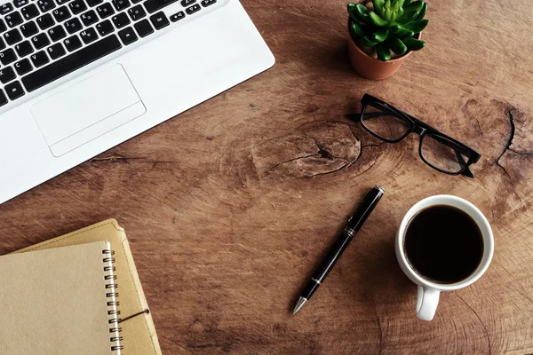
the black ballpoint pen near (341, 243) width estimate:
1.0 cm
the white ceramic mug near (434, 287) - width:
8.5 cm
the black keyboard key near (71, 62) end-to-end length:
9.8 cm
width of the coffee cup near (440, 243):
8.9 cm
